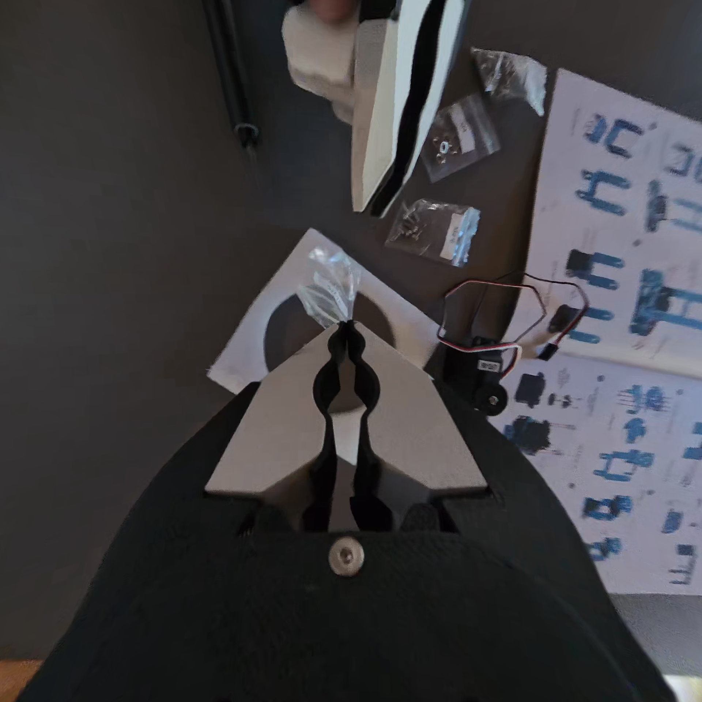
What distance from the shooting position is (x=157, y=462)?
19.9 cm

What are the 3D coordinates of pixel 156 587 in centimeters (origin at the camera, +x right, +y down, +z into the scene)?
(-3.1, 3.7, 4.7)

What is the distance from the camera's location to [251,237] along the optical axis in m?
0.194

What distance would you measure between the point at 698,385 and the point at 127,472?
468mm

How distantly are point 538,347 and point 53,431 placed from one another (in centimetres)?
34.5

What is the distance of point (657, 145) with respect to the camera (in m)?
0.238

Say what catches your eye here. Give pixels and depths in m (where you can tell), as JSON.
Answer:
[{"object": "black screwdriver", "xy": [231, 76], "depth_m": 0.171}, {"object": "printed instruction sheet", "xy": [626, 304], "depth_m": 0.234}, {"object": "small clear bag", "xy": [329, 292]}]

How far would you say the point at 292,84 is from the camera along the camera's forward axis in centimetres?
18.9

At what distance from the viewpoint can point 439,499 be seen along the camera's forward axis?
0.207ft

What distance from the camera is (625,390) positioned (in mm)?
252

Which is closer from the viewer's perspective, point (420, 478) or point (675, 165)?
point (420, 478)

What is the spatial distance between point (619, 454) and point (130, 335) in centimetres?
39.7

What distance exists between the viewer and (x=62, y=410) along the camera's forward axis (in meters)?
0.186

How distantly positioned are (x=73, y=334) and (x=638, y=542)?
48.7 centimetres

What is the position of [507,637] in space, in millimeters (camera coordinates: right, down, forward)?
(22, 40, 42)

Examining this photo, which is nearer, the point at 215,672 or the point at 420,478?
the point at 215,672

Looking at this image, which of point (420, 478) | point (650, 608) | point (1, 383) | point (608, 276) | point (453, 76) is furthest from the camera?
point (650, 608)

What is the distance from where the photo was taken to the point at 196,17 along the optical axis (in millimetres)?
176
